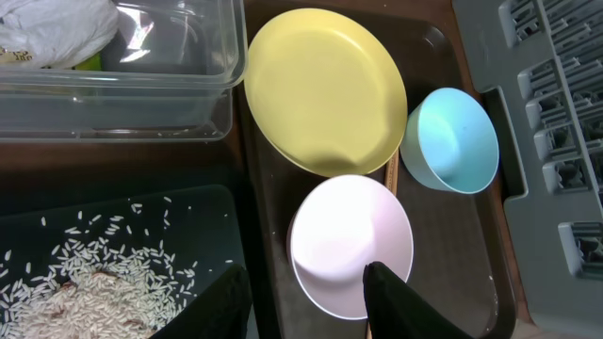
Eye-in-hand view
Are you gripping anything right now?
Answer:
No, my dark fingers look open and don't appear to be holding anything.
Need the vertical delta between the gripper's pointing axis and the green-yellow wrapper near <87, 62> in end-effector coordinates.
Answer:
Jog 0.043 m up.
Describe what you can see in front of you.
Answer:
I'm looking down at a brown tray holding a yellow round dish, a pale pink round dish and a light blue cup. To the left are a clear plastic container with a white bag inside and a black tray scattered with white, rice-like grains. A grey rack with slots is on the right, and my two dark fingers reach in from the bottom.
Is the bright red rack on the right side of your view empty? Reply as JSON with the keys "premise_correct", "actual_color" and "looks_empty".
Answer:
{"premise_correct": false, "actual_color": "grey", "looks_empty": true}
